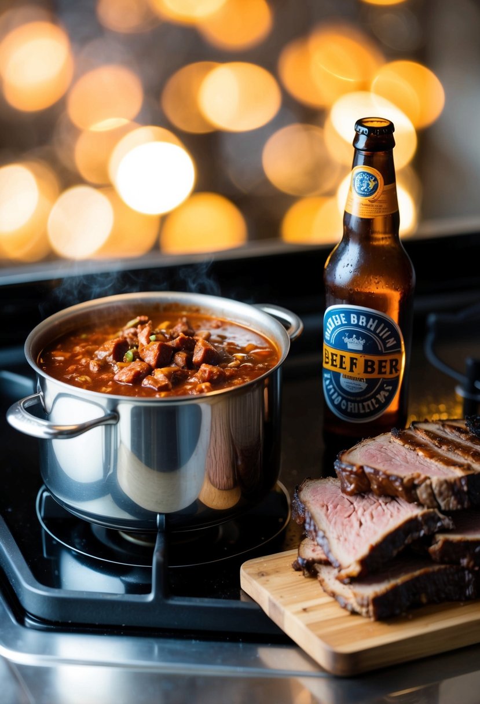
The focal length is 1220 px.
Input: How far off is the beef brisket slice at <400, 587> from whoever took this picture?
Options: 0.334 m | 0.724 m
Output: 0.724 m
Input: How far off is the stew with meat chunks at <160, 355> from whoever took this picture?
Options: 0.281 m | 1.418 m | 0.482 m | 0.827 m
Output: 0.827 m
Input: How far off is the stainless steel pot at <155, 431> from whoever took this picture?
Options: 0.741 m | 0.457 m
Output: 0.741 m
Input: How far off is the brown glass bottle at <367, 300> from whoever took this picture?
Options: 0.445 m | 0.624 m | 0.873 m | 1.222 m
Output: 0.873 m
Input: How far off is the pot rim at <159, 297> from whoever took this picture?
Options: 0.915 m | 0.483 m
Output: 0.915 m
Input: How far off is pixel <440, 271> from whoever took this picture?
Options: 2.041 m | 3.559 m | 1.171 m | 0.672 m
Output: 1.171 m
